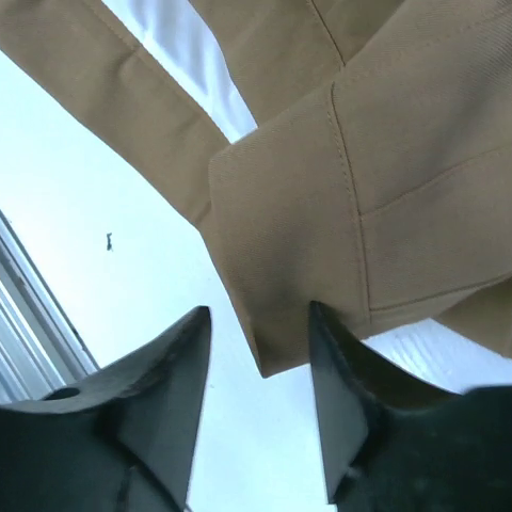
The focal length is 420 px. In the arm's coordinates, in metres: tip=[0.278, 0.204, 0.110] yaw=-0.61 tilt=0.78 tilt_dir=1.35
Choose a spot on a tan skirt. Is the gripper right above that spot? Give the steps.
Tan skirt: at (432, 181)
Spot straight below the gripper: (259, 313)
Offset right in the picture ≈ 0.055 m
Offset up in the picture ≈ 0.045 m
Picture right, in the arm's axes = (cos(yaw), sin(yaw)) = (cos(-0.61), sin(-0.61)) = (0.820, -0.573)
Picture up, in the arm's axes = (-sin(yaw), cos(yaw)) = (0.573, 0.820)
Move = offset right * picture right + offset up * picture up = 0.055 * (0.820, -0.573) + 0.045 * (0.573, 0.820) = (0.071, 0.005) m
Target = tip + move = (0.278, 0.204) + (0.071, 0.005) = (0.349, 0.209) m
Distance to move = sqrt(0.071^2 + 0.005^2) = 0.071 m
Lined up (within 0.02 m)? 0.071 >= 0.02, so no
